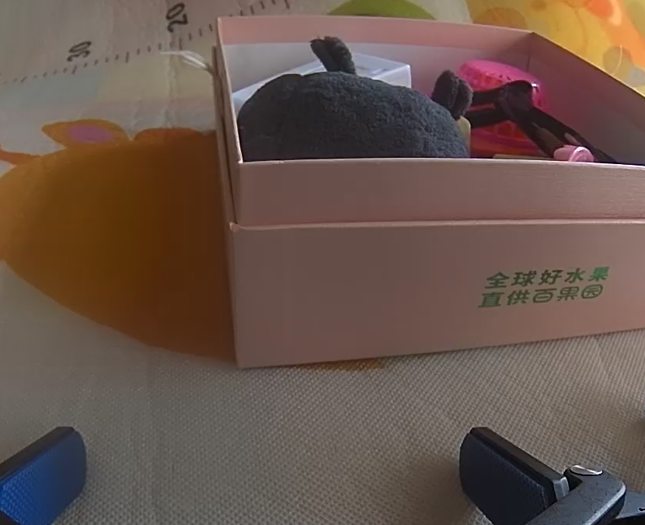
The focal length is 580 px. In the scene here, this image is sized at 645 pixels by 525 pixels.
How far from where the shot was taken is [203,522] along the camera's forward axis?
13.5cm

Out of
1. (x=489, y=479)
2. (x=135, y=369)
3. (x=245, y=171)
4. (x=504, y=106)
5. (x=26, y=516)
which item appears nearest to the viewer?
(x=26, y=516)

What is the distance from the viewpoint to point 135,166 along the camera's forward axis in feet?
0.93

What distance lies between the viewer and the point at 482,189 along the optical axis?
0.16 m

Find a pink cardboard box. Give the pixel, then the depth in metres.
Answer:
[488,288], 0.175 metres

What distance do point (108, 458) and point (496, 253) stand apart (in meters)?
0.13

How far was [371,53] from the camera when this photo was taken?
1.025ft

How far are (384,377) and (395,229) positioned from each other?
0.05 meters

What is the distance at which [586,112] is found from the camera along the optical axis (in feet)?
0.91

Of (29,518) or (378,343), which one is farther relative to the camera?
(378,343)

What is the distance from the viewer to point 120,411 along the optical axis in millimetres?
161

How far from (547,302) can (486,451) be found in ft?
0.25

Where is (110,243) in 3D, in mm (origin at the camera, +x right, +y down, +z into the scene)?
(-87, -8, 230)

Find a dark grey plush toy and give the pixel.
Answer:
(348, 117)

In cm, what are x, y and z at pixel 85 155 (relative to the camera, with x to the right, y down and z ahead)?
(-12.6, -5.8, 29.0)

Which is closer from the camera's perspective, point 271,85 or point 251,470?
point 251,470

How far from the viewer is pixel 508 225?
163 mm

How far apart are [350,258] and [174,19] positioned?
1.391 feet

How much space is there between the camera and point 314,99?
7.32 inches

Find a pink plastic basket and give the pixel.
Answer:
(499, 80)
